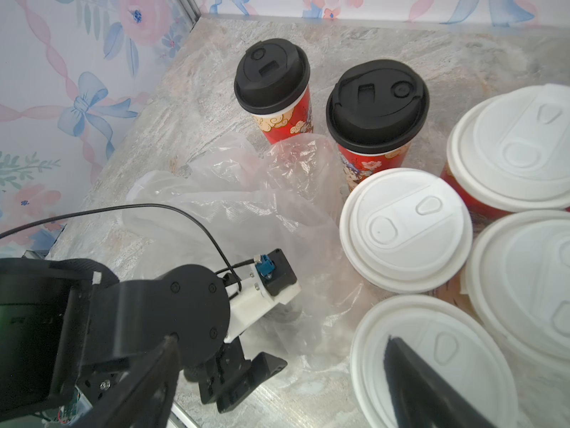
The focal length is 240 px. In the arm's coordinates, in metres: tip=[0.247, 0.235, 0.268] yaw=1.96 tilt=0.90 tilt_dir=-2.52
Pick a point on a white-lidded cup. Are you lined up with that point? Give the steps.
White-lidded cup: at (555, 271)
Spot straight below the gripper: (341, 332)
Offset right in the image ≈ 0.138 m
Offset up in the image ≈ 0.035 m
Image right, in the arm's axes = (cos(yaw), sin(yaw)) = (cos(1.96), sin(1.96)) = (-0.379, 0.925)
Image up, in the arm's axes = (-sin(yaw), cos(yaw)) = (-0.925, -0.379)
Move = offset right * image right + offset up * image up = 0.138 * (-0.379, 0.925) + 0.035 * (-0.925, -0.379) = (-0.085, 0.114) m
Target = tip + move = (0.247, 0.235) + (-0.085, 0.114) = (0.162, 0.349) m
Length of the move = sqrt((-0.085)^2 + 0.114^2) = 0.142 m
Lined up (within 0.02 m)? 0.142 >= 0.02, so no
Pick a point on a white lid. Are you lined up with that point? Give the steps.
White lid: at (405, 219)
Spot straight below the gripper: (341, 332)
Offset right in the image ≈ 0.065 m
Offset up in the image ≈ 0.073 m
Image right, in the arm's axes = (cos(yaw), sin(yaw)) = (cos(1.96), sin(1.96)) = (-0.379, 0.925)
Image up, in the arm's axes = (-sin(yaw), cos(yaw)) = (-0.925, -0.379)
Move = offset right * image right + offset up * image up = 0.065 * (-0.379, 0.925) + 0.073 * (-0.925, -0.379) = (-0.092, 0.032) m
Target = tip + move = (0.247, 0.235) + (-0.092, 0.032) = (0.155, 0.267) m
Length of the move = sqrt((-0.092)^2 + 0.032^2) = 0.097 m
Lined up (within 0.02 m)? 0.097 >= 0.02, so no
